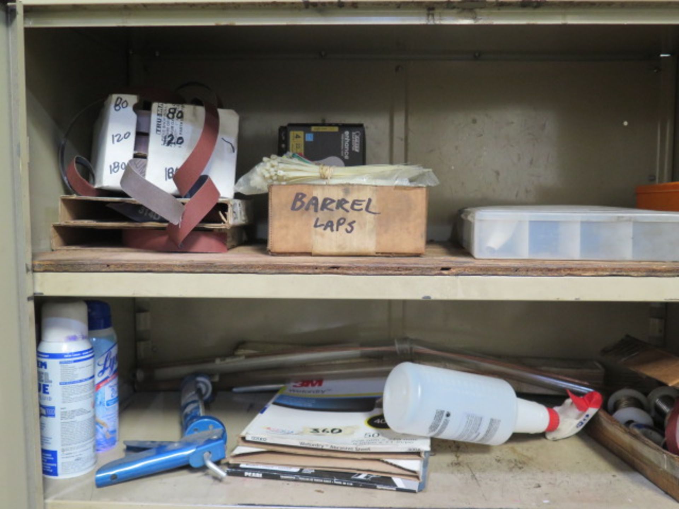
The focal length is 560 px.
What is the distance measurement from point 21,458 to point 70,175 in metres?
0.40

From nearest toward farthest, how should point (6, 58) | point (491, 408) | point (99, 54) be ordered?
point (6, 58), point (491, 408), point (99, 54)

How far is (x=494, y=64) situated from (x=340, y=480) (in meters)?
0.81

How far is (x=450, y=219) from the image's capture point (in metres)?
1.11

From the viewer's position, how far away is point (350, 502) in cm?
73

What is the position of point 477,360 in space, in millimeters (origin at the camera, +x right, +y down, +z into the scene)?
(257, 197, 1051)

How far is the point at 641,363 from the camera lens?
893 mm

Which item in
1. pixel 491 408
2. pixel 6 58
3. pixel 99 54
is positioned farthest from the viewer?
pixel 99 54

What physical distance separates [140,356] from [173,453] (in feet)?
1.37

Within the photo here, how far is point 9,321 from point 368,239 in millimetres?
463

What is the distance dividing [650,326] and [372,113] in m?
0.69

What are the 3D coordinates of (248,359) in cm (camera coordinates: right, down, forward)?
(-18, 20, 110)

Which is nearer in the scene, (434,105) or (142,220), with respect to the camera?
(142,220)

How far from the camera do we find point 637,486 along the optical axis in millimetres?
778

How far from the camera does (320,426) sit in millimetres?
877

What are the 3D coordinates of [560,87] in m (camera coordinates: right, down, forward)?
(0.43, -0.33, 1.10)

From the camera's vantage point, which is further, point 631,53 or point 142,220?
point 631,53

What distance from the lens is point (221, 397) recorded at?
3.55ft

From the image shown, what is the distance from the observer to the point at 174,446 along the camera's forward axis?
2.62 feet

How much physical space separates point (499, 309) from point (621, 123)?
43 centimetres

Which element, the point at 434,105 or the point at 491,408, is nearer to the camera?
the point at 491,408

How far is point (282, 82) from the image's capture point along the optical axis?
43.8 inches

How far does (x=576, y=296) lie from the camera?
0.70 metres
